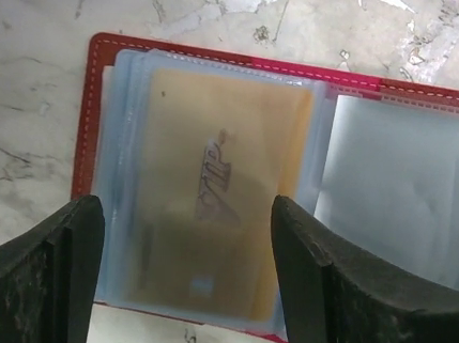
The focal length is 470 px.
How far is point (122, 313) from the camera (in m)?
0.187
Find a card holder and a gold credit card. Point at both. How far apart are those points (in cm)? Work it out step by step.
Card holder: at (424, 160), depth ~ 15.4 cm
Gold credit card: at (226, 123), depth ~ 15.6 cm
Gap in the image plane ~ 6.7 cm
Depth gap = 15.6 - 15.4 = 0.2 cm
Distance = sqrt(gap in the image plane**2 + depth gap**2) = sqrt(6.7**2 + 0.2**2) = 6.7 cm
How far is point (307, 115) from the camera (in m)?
0.155
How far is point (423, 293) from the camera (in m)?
0.072
